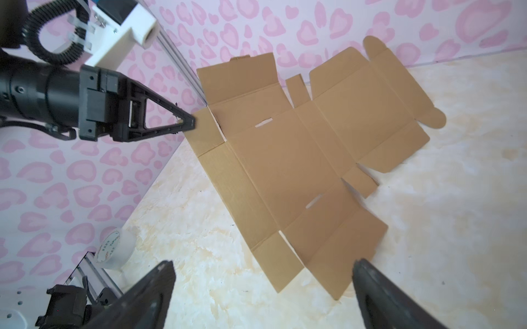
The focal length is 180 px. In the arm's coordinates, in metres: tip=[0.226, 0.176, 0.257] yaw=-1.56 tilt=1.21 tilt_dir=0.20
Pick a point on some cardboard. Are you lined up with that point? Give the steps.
Cardboard: pixel (282, 168)
Spot straight below the gripper: (335, 308)
Gap right in the picture ≈ -0.017 m
Gap up in the picture ≈ 0.154 m
Picture right, in the arm's axes = (cos(yaw), sin(yaw)) = (cos(-1.56), sin(-1.56)) = (0.011, -1.000)
Picture up, in the arm's axes = (-sin(yaw), cos(yaw)) = (1.000, 0.011)
Move = gap right × picture right + gap up × picture up = -0.017 × (0.011, -1.000) + 0.154 × (1.000, 0.011) = (0.154, 0.019) m
Target = tip + move = (0.226, 0.176) + (0.154, 0.019) = (0.380, 0.195) m
Length of the move = √(0.154² + 0.019²) = 0.155 m
Lined up (within 0.02 m)? 0.155 ≥ 0.02, so no
